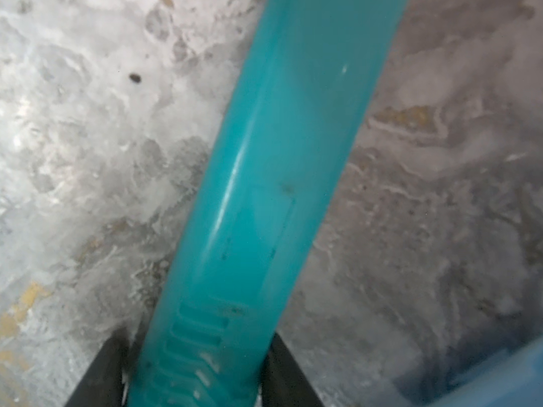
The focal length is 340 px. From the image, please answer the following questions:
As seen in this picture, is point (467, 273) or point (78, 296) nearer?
point (78, 296)

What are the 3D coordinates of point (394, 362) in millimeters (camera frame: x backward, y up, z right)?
(-119, -43, 34)

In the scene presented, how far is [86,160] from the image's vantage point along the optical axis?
0.070 m

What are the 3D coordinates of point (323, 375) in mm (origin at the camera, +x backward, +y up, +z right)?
(-115, -47, 13)

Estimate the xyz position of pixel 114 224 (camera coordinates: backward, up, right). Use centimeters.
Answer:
(-7.8, -0.5, -3.9)

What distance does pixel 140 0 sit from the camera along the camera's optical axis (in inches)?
2.37

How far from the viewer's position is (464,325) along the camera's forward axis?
11.9 centimetres

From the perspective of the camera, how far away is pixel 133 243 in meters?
0.081

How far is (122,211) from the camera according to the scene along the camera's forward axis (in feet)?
0.253

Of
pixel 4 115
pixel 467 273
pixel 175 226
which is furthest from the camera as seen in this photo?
pixel 467 273

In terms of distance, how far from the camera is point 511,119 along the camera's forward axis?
9.4cm

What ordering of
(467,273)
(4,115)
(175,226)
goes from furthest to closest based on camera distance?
(467,273)
(175,226)
(4,115)

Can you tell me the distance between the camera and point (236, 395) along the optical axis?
8.8 centimetres

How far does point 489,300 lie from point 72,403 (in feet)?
0.367

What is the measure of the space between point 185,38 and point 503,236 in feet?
0.312

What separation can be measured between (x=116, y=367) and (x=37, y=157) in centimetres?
5.0

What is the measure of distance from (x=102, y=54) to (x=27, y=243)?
0.048 m

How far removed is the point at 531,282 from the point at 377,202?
0.053 m

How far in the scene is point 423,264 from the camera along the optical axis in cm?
10.6

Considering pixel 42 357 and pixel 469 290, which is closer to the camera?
pixel 42 357

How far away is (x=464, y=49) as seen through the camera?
0.273 feet
